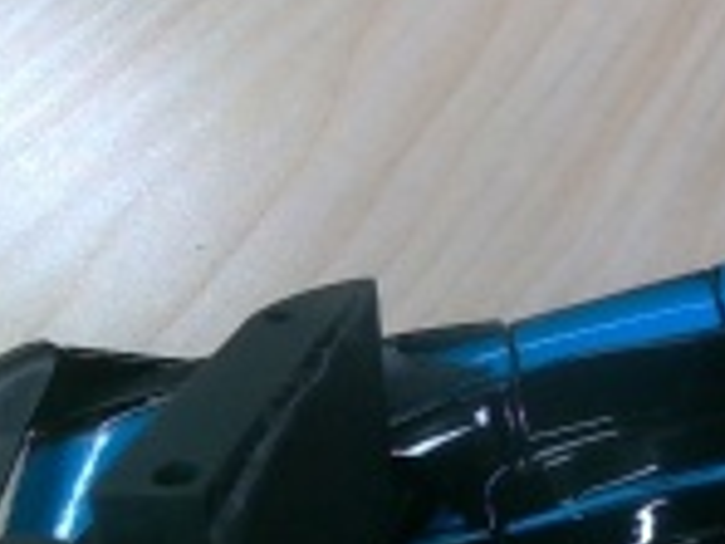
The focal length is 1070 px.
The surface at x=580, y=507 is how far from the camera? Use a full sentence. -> The distance from the camera to the surface at x=580, y=507 comes out to 8.6 centimetres.
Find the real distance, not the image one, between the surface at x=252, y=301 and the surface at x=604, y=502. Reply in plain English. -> Straight-line distance, the surface at x=252, y=301 to the surface at x=604, y=502: 9.0 centimetres.
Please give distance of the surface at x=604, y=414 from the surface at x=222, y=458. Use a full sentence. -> Between the surface at x=604, y=414 and the surface at x=222, y=458, the distance is 3.7 centimetres.
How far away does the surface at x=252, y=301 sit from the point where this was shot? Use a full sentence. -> The range from the camera to the surface at x=252, y=301 is 16.7 centimetres.
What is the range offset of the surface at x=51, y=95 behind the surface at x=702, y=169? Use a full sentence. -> From the camera, the surface at x=51, y=95 is more distant than the surface at x=702, y=169 by 4.5 centimetres.
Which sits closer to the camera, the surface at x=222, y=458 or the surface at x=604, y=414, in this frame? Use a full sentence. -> Looking at the surface at x=222, y=458 and the surface at x=604, y=414, what sits nearer the lens is the surface at x=222, y=458.
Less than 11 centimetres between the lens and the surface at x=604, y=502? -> Yes
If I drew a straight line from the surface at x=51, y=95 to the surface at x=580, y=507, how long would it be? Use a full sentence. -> The distance separating the surface at x=51, y=95 and the surface at x=580, y=507 is roughly 14.8 centimetres.
